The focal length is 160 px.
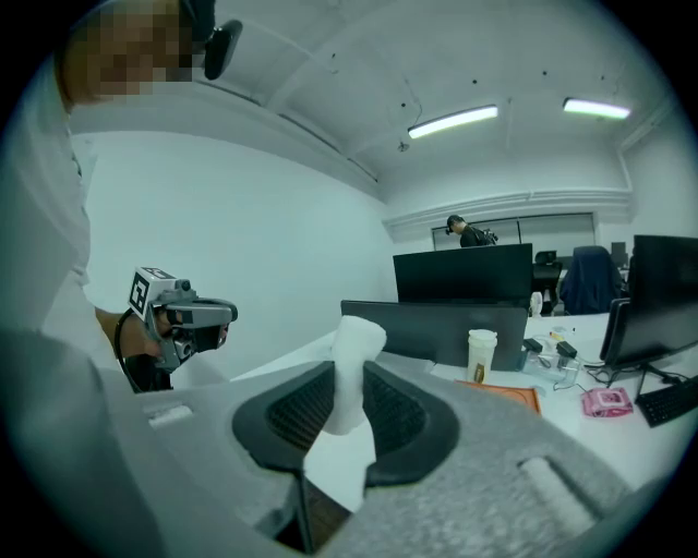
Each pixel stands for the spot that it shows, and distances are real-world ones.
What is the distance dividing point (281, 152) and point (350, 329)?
8.681 feet

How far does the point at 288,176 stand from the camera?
64.80 inches

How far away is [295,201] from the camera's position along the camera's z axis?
1.710 m

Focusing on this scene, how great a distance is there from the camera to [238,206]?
4.039 feet

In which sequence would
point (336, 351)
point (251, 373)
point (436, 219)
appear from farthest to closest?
point (436, 219)
point (251, 373)
point (336, 351)

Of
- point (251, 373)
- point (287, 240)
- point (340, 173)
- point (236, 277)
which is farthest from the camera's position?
point (340, 173)

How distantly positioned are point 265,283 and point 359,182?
111.41 inches

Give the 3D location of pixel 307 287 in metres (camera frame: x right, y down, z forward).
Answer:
(-0.480, 0.078, 1.778)

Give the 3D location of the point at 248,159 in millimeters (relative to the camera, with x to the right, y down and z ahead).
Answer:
(-1019, -1201, 1266)

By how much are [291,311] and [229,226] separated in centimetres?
98.3

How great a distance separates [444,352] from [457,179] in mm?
3571

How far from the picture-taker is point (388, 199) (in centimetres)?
352.4

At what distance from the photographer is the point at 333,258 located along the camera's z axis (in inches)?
83.57

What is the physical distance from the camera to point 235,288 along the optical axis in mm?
1203

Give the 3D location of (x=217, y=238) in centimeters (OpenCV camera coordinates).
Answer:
(-107.6, -34.1, 110.1)

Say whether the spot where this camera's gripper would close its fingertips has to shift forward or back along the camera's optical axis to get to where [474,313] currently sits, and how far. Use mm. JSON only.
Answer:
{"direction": "forward", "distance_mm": 396}

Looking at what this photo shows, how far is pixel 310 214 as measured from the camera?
1.876 meters

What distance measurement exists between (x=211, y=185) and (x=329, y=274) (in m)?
1.559

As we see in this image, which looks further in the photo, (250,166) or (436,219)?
(436,219)

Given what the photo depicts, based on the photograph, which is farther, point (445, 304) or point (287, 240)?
point (287, 240)

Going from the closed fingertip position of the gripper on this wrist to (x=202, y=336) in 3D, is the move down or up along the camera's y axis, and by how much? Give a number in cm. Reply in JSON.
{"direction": "down", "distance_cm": 4.5}

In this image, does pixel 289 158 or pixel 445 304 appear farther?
pixel 289 158

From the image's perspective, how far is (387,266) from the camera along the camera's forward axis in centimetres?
331.6

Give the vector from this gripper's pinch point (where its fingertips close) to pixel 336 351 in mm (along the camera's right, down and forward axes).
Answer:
(-3, -3, 4)

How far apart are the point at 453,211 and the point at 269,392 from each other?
3672 mm

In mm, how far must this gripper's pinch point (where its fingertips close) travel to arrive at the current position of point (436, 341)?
645

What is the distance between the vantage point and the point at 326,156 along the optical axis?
2.451m
